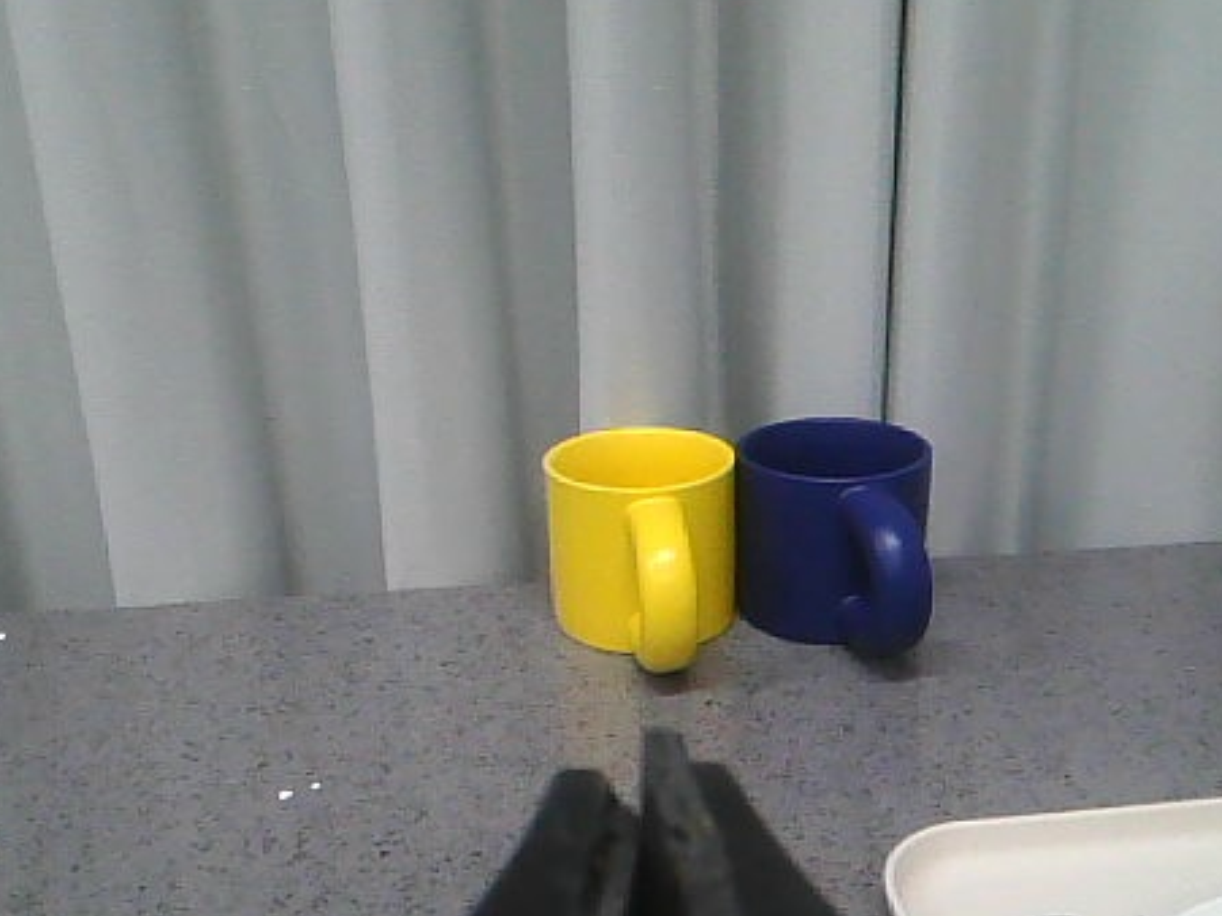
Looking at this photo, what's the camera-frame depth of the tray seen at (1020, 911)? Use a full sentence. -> Looking through the camera, the tray seen at (1020, 911) is about 42.5cm away.
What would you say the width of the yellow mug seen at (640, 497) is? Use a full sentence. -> The width of the yellow mug seen at (640, 497) is 8.3cm.
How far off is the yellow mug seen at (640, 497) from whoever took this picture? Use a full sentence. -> The yellow mug seen at (640, 497) lies at roughly 56.9cm from the camera.
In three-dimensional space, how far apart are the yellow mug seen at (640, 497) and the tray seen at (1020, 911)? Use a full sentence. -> As the crow flies, the yellow mug seen at (640, 497) to the tray seen at (1020, 911) is 23.3cm.
